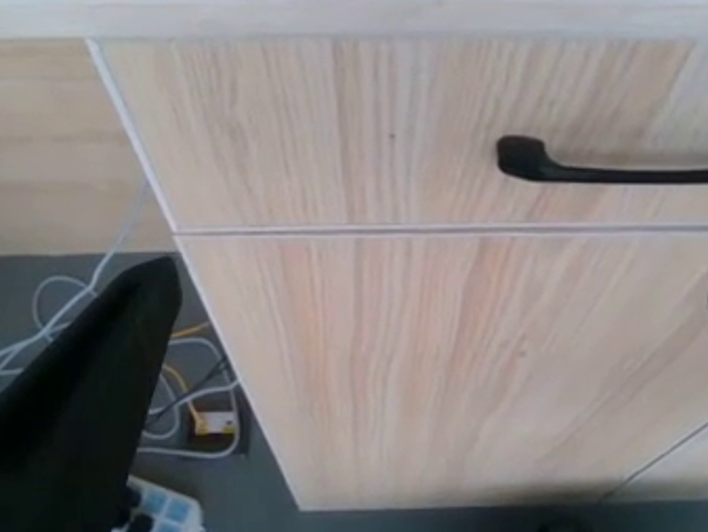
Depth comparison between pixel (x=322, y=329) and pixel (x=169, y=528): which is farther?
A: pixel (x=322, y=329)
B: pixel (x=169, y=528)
B
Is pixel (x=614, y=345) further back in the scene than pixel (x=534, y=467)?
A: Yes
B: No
B
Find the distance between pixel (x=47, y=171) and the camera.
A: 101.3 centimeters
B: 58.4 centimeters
A
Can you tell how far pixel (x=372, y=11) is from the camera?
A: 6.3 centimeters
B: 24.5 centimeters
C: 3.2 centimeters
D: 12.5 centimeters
B
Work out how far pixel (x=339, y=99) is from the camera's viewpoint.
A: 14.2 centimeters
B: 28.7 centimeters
B
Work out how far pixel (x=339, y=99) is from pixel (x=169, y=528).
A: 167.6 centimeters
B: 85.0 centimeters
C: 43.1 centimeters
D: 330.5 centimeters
B
